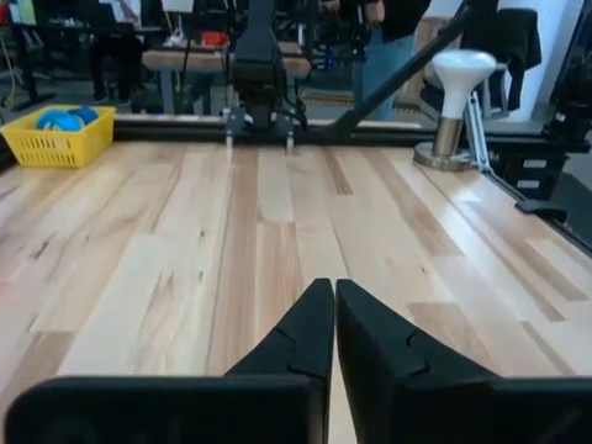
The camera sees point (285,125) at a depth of 725 mm.
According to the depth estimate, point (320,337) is 71 mm from the camera.
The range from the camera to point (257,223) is 463 mm.
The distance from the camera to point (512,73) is 2657 mm.
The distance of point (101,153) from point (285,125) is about 311 mm.
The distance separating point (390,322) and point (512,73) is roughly 3121 mm.
